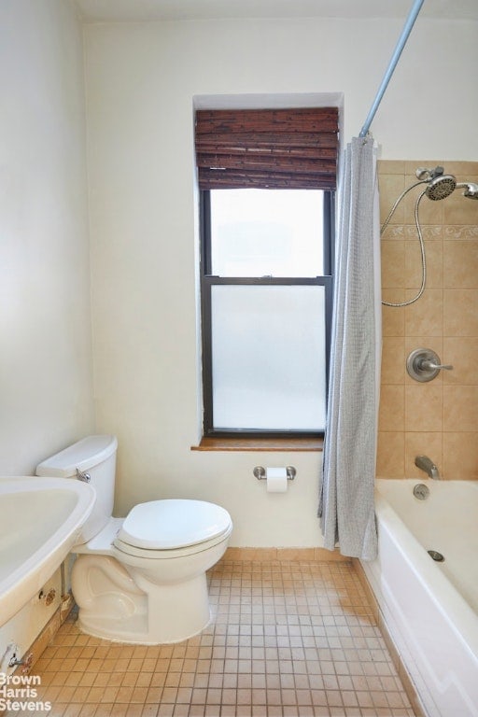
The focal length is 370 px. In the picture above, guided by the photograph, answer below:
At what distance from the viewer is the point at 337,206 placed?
1821mm

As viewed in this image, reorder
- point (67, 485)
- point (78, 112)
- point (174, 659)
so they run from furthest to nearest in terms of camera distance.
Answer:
point (78, 112) → point (174, 659) → point (67, 485)

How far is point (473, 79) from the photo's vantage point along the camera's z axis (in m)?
1.76

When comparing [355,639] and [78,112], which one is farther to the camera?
[78,112]

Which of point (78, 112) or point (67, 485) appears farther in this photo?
point (78, 112)

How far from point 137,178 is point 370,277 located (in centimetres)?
121

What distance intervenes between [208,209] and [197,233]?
0.21 metres

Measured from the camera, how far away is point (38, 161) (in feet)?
4.62

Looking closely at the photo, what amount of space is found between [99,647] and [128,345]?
4.08 ft

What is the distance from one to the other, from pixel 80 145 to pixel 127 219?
0.39m

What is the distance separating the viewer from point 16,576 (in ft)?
2.04

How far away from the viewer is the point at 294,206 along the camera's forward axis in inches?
79.2

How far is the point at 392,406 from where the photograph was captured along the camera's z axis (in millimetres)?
1838

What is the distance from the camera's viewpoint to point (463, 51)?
176 centimetres

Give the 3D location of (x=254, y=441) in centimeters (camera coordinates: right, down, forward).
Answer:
(8, 44, 198)

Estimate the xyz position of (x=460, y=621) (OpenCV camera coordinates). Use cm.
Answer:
(56, 66, 93)

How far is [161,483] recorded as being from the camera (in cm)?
188

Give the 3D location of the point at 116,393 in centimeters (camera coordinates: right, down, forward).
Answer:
(-62, 18, 187)

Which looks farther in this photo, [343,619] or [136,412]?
[136,412]

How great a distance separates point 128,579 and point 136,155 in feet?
6.24

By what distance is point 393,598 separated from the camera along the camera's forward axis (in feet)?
4.43

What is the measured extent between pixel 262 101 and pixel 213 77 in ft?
0.85

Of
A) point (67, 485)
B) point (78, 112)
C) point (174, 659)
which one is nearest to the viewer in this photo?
point (67, 485)
